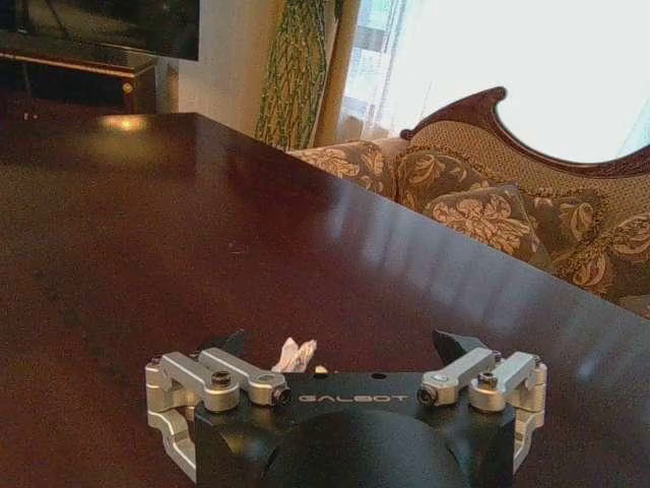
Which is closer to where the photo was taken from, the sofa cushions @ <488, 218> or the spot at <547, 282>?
the spot at <547, 282>
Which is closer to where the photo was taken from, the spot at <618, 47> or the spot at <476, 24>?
the spot at <618, 47>
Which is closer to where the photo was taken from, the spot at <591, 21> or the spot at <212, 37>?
the spot at <591, 21>
